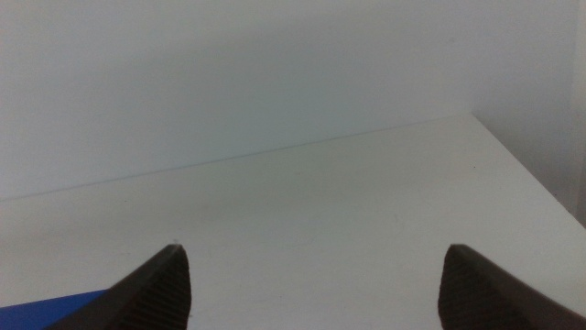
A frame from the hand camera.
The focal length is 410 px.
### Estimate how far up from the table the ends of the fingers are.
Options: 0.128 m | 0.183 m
0.183 m

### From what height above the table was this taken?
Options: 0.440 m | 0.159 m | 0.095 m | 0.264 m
0.264 m

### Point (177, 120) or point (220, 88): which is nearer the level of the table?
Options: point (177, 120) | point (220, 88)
point (177, 120)

